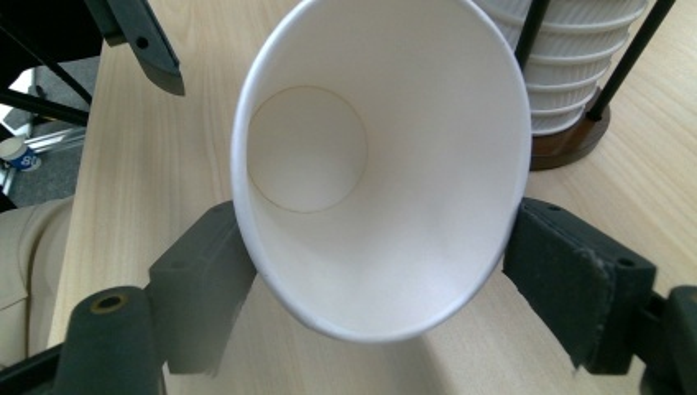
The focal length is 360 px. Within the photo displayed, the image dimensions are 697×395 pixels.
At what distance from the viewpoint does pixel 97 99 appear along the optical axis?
0.865 ft

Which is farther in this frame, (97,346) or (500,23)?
(500,23)

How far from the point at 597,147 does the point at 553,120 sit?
0.135 feet

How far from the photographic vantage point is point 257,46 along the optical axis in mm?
296

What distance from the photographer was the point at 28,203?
84.9cm

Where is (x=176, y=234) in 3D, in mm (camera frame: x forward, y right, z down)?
(189, -91, 20)

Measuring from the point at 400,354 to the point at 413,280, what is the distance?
0.071 metres

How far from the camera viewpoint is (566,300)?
0.244ft

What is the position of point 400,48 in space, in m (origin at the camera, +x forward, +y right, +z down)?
(0.092, 0.014, -0.038)

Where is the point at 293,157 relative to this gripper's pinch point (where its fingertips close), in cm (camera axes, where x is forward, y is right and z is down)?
(2.2, -2.9, -2.1)

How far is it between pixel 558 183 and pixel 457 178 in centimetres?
12.5

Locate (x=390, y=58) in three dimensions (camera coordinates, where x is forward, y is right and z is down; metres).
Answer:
(0.096, 0.011, -0.037)

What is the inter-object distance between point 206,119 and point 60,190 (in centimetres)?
87.4

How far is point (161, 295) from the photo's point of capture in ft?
0.207

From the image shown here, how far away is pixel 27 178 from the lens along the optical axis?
892 mm

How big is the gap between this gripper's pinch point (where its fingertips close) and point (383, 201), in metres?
0.018

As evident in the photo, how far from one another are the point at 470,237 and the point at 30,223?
0.320m

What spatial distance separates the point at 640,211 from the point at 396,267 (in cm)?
15.9

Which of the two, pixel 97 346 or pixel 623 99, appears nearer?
pixel 97 346

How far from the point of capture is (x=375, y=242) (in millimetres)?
112

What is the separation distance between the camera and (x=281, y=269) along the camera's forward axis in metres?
0.076

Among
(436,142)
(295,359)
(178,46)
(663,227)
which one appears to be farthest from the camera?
(178,46)

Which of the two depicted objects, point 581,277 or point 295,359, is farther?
point 295,359

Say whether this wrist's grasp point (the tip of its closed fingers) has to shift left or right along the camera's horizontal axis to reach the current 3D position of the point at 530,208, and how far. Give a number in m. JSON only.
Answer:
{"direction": "right", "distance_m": 0.035}

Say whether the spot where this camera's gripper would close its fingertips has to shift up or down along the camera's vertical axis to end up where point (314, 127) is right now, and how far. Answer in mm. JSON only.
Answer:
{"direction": "up", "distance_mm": 32}

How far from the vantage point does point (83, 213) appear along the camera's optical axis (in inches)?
7.87

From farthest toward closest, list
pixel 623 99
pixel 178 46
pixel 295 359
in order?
pixel 178 46 > pixel 623 99 > pixel 295 359
